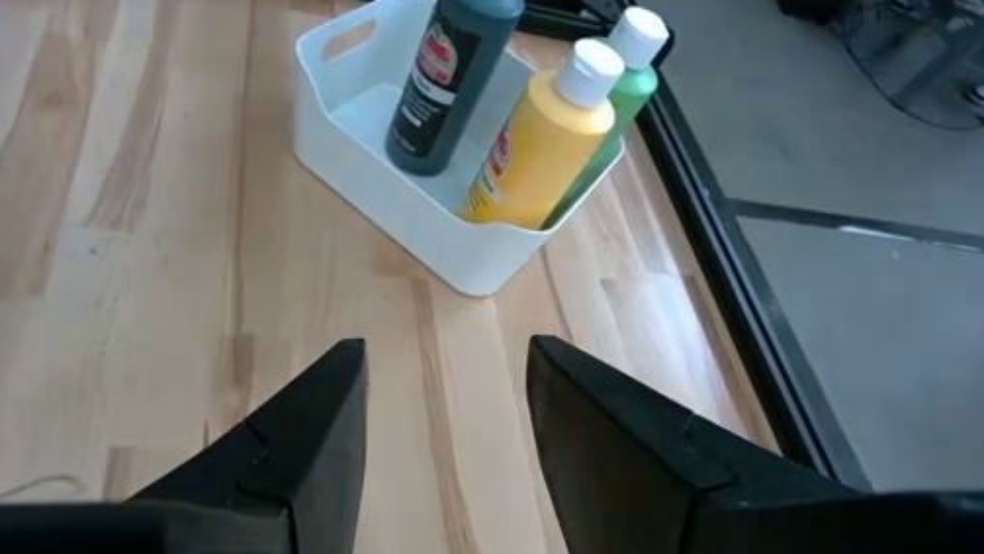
**Question:** Which of the yellow bottle at column 556, row 128 or the dark grey bottle at column 478, row 10 survives longer if the picture is cropped upward from its bottom?
**Answer:** the dark grey bottle

**Question:** To slide the green bottle at column 640, row 34 away from the dark grey bottle at column 478, row 10, which way should I push it, right or left, from the camera's view?
**Answer:** right

